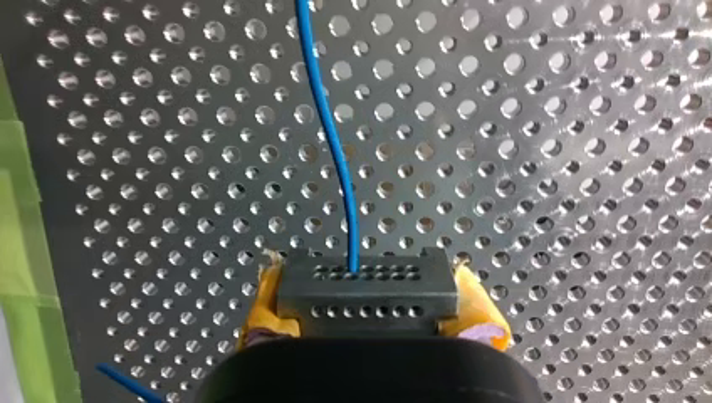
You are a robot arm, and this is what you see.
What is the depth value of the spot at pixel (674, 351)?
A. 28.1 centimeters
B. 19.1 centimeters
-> A
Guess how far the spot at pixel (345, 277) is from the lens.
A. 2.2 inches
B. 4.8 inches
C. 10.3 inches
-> B
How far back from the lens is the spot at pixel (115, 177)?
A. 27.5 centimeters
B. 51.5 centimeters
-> A
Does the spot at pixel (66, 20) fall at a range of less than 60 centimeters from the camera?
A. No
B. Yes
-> B
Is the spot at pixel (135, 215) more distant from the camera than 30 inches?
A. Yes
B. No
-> B
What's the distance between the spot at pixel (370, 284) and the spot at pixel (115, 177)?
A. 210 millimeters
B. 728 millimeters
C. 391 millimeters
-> A
